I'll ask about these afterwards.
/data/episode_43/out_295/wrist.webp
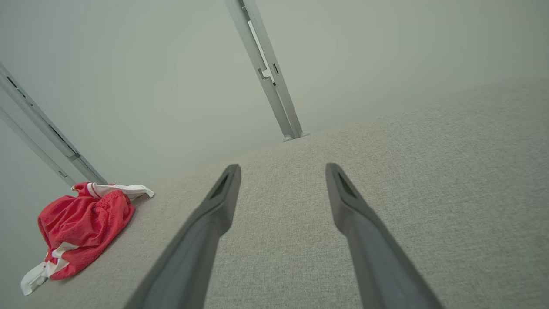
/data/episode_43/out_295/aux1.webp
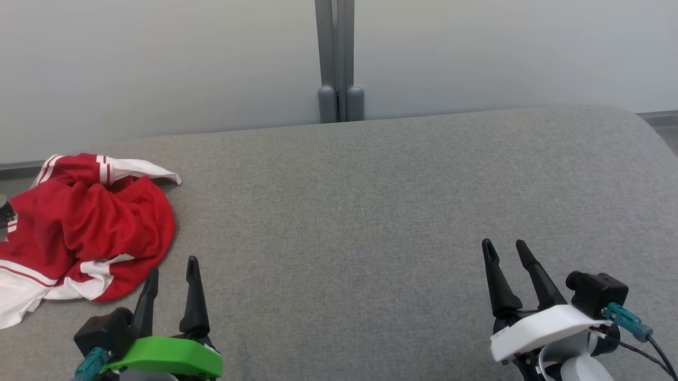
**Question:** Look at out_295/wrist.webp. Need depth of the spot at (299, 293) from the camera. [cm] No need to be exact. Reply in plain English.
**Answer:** About 20 cm.

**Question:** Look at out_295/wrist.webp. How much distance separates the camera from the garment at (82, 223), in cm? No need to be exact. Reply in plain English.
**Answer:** The camera is 39 cm from the garment at (82, 223).

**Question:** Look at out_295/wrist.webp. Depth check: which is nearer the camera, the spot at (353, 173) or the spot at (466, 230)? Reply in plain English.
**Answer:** The spot at (466, 230), it seems.

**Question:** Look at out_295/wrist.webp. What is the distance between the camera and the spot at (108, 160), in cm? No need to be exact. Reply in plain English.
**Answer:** Close to 103 cm.

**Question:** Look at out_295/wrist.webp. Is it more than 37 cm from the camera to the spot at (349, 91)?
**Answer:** Yes.

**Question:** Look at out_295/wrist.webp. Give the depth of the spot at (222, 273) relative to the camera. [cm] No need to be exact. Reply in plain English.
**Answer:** Looks like 25 cm.

